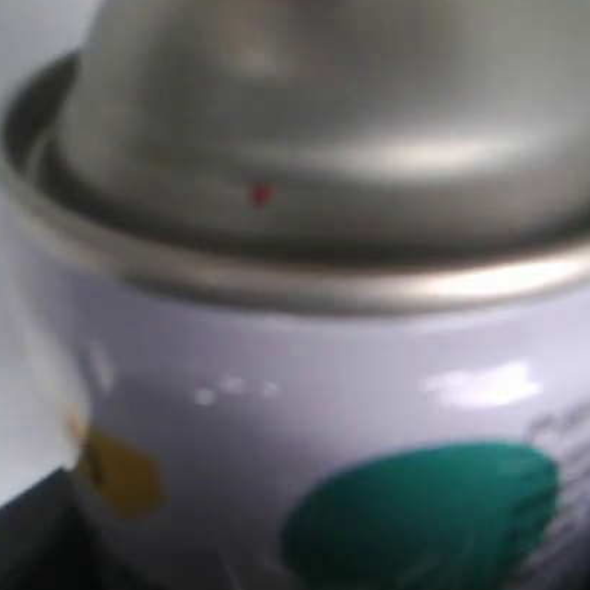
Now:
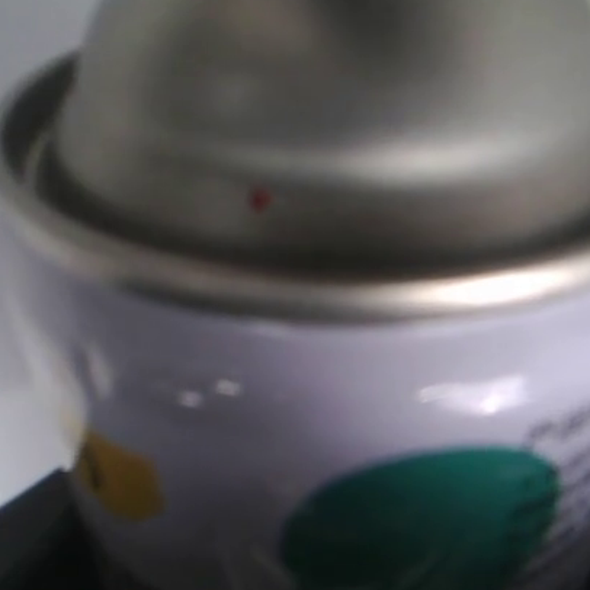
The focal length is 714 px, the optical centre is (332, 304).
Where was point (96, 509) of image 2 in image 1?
on the gripper
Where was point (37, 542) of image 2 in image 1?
on the gripper
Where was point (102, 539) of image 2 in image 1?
on the gripper
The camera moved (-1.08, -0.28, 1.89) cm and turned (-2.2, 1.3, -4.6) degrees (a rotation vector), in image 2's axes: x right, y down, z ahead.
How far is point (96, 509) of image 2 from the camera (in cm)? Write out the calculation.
In image 1: it moves with the camera, so can't triangulate
Depth by eye ≈ 8.6 cm
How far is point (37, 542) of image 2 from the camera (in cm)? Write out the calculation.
In image 1: it moves with the camera, so can't triangulate
Depth by eye ≈ 7.6 cm
